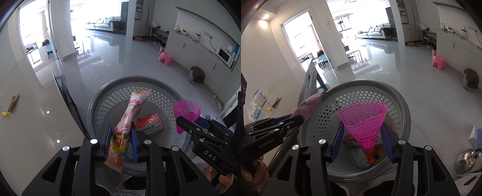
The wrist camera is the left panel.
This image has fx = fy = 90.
1. Estimate how far from the lens the grey perforated basket at (96, 102) is.
0.7 ft
2. Estimate how far from the lens point (192, 85) is.
4.7 ft
3. Estimate how far from the lens the pink snack wrapper at (131, 111) is.
0.4 ft
4. Estimate how far from the lens the pink stool at (166, 58) is.
5.7 ft
5. Estimate how far from the lens point (102, 23) is.
11.7 ft
